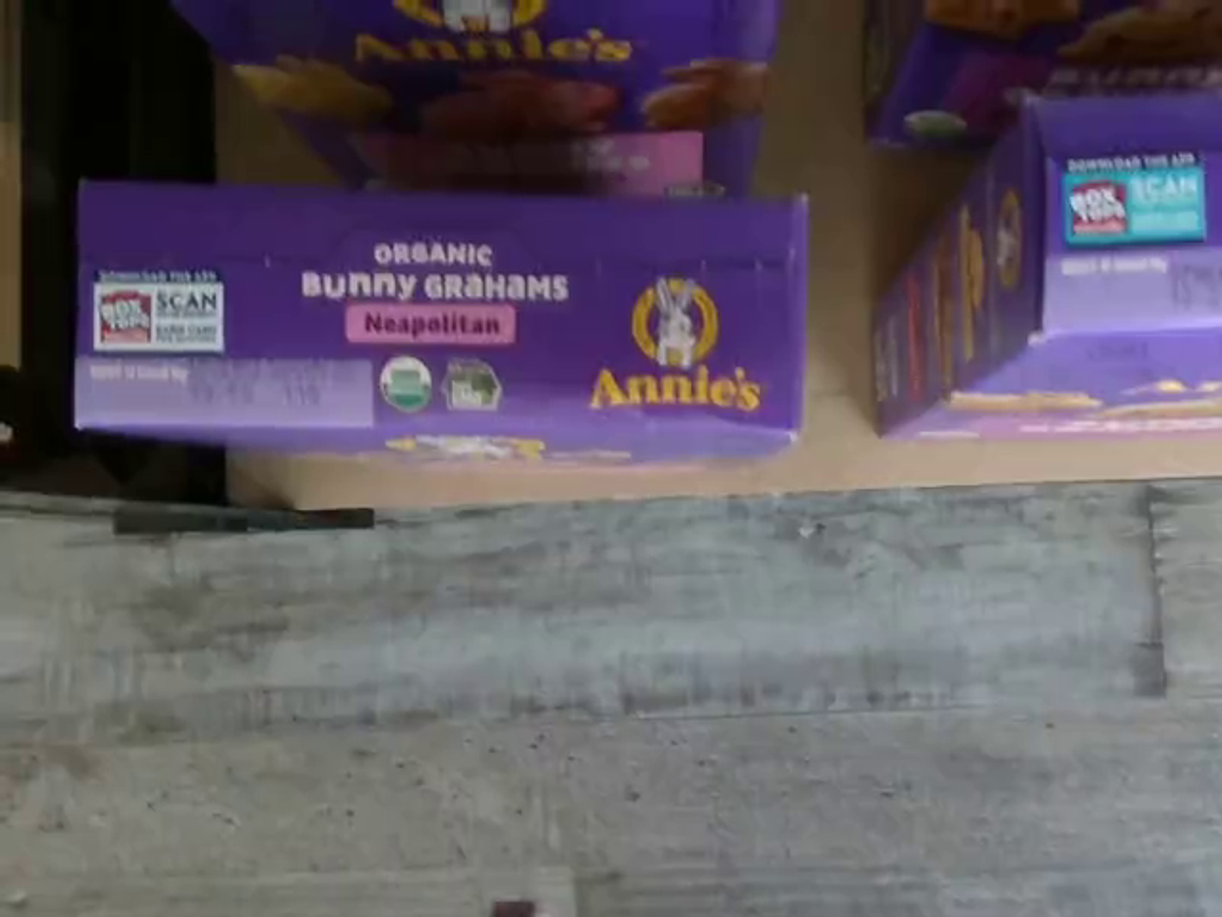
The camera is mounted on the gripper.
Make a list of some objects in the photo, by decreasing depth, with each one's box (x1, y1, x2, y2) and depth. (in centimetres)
- brown cardboard tray: [218, 0, 1222, 508], 41.1 cm
- purple cracker box: [865, 0, 1222, 145], 34.2 cm
- purple cracker box: [176, 0, 781, 195], 30.1 cm
- purple cracker box: [74, 183, 808, 462], 21.2 cm
- purple cracker box: [873, 94, 1222, 437], 20.8 cm

